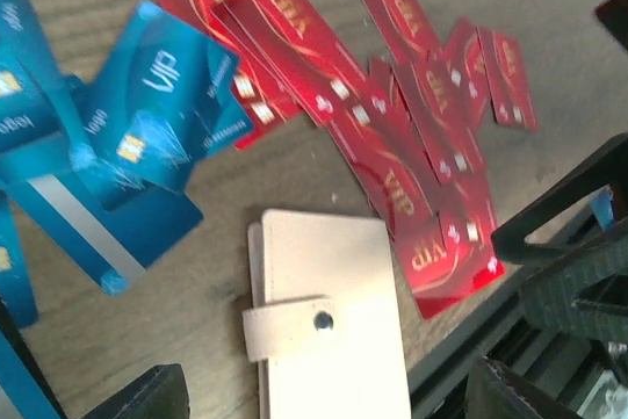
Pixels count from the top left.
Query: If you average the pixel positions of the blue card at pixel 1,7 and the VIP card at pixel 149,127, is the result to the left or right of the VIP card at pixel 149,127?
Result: Left.
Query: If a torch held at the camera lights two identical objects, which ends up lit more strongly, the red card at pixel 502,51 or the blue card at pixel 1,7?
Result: The blue card.
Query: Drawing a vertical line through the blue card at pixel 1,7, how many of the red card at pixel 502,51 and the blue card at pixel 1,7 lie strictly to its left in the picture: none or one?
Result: None.
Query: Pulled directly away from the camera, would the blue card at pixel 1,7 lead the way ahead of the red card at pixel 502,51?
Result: No.
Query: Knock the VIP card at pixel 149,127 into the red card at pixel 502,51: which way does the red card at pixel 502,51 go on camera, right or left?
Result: Right.
